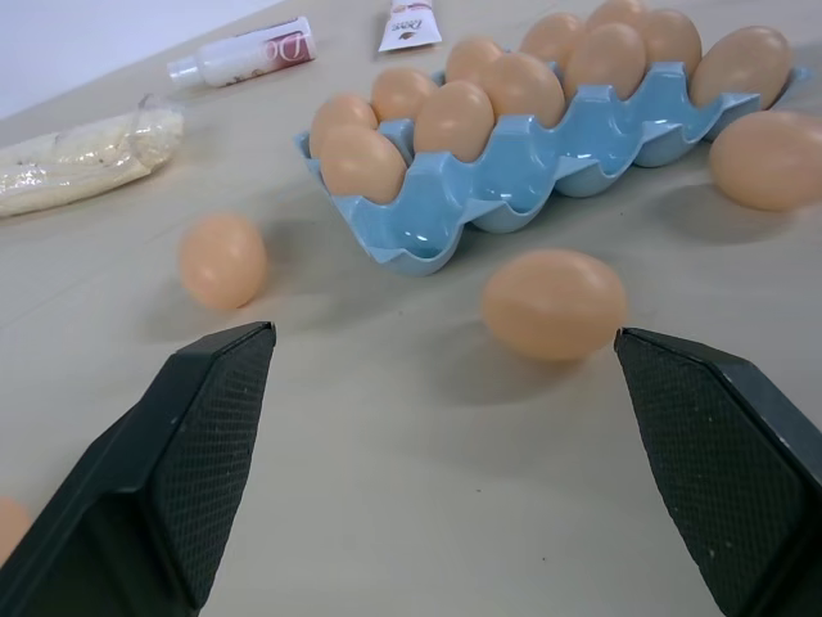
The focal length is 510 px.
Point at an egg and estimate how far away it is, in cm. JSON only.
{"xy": [555, 305], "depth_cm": 16.0}
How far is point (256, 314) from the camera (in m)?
0.240
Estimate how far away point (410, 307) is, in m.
0.228
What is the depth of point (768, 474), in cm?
6.2
